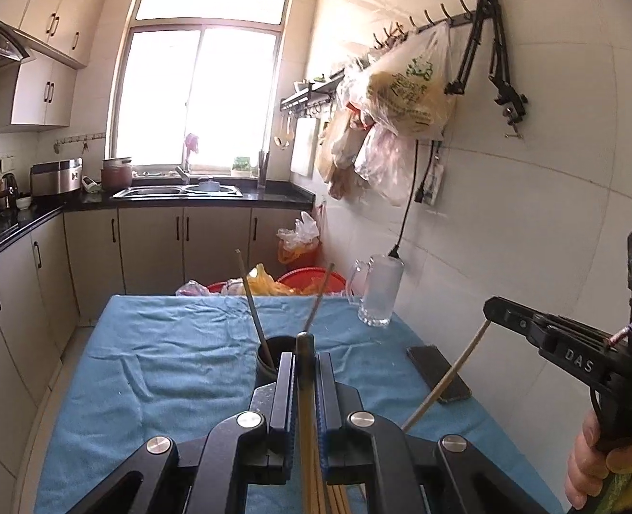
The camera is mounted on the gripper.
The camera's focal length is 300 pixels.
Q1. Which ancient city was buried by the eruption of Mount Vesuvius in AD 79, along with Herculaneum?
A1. Pompeii

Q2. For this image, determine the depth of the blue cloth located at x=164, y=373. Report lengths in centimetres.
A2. 40.5

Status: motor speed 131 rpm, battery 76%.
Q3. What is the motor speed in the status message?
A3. 131 rpm

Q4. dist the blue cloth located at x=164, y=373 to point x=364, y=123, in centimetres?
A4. 88.0

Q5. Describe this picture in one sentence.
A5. A black gripper reaches over a table covered in blue cloth in a kitchen, with chopsticks, a dark cup, a clear mug and a phone on the table and plastic bags hanging on the tiled wall.

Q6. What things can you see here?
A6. I can see a black gripper, wooden sticks, a dark cup, a clear mug, a phone, a blue cloth, plastic bags, cabinets, a sink and a window.

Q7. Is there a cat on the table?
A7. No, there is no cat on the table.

